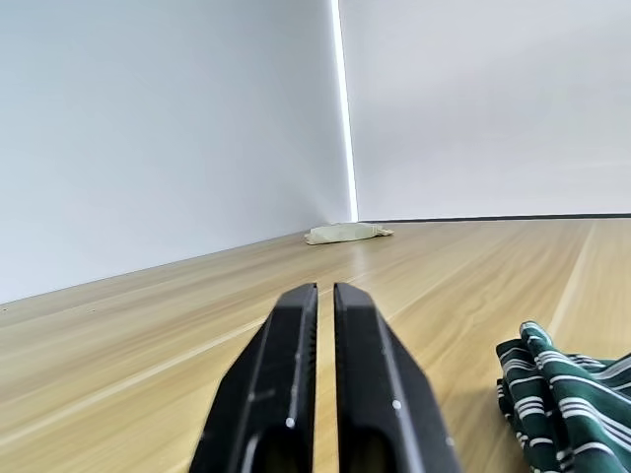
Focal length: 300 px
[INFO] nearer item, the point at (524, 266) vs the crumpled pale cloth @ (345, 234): The point at (524, 266)
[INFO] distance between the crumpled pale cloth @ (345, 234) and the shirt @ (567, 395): 0.64 m
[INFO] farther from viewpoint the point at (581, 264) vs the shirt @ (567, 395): The point at (581, 264)
